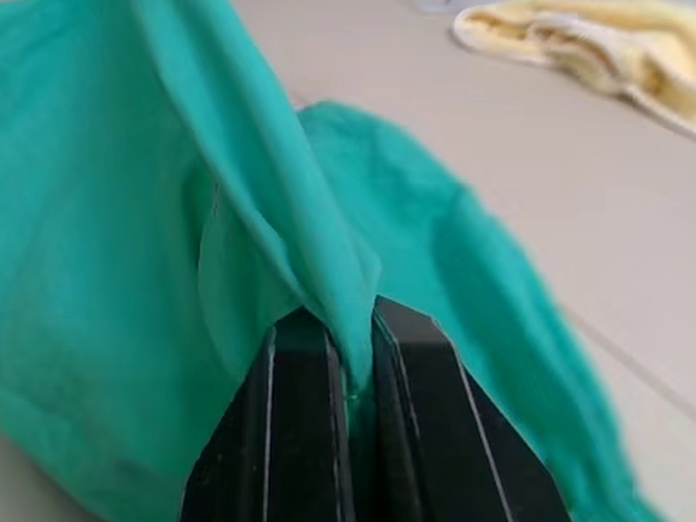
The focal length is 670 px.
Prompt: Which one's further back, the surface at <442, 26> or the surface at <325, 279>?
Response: Out of the surface at <442, 26> and the surface at <325, 279>, the one further from the camera is the surface at <442, 26>.

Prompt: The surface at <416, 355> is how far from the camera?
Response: From the viewpoint of this photo, the surface at <416, 355> is 74 mm away.

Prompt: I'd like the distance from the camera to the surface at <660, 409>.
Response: Seen from the camera, the surface at <660, 409> lies at a depth of 295 mm.

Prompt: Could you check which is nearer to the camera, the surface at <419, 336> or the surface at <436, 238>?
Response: Between the surface at <419, 336> and the surface at <436, 238>, the one more in the foreground is the surface at <419, 336>.

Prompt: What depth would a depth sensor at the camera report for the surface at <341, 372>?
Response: The surface at <341, 372> has a depth from the camera of 74 mm.

